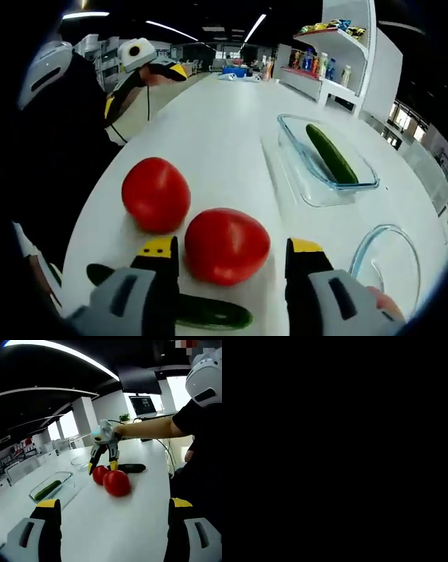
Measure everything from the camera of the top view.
depth check: the white table seen at (210, 119) beyond the spot at (158, 69)?
Options: Yes | No
Yes
depth check: the spot at (357, 157) beyond the spot at (139, 176)?
Options: No | Yes
Yes
depth check: the spot at (193, 53) beyond the spot at (170, 254)?
Options: No | Yes
Yes
depth check: the spot at (215, 52) beyond the spot at (268, 150)?
Options: Yes | No
Yes
